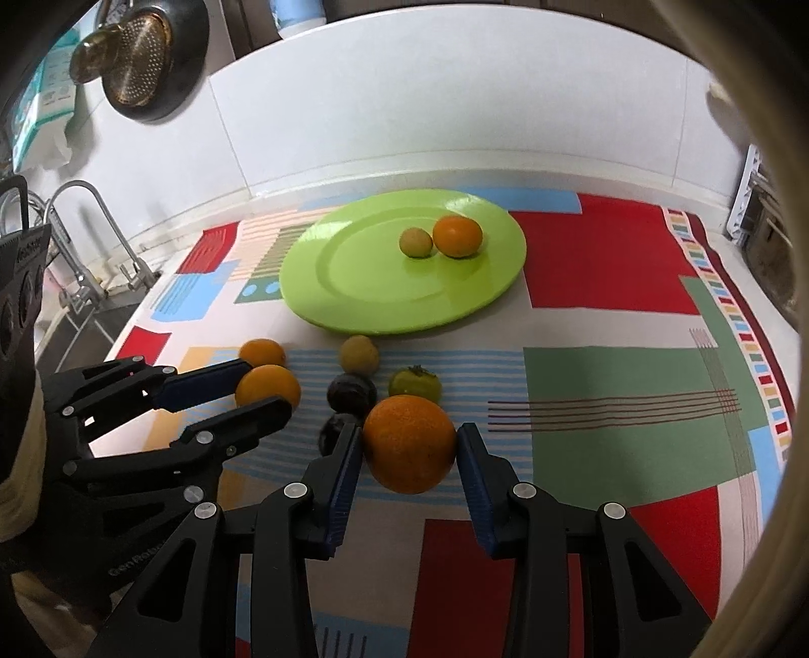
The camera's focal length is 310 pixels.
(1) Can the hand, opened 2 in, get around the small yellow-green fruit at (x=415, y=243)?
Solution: yes
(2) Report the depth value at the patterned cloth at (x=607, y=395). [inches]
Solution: I'd estimate 6.4 in.
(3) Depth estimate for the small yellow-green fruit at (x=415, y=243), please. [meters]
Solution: About 0.251 m.
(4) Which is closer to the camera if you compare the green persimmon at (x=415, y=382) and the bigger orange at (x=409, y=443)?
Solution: The bigger orange is closer to the camera.
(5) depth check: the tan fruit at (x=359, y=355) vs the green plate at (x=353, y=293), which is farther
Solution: The green plate is further away.
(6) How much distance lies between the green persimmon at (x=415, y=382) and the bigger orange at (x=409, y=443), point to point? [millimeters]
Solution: About 64 mm, straight-line.
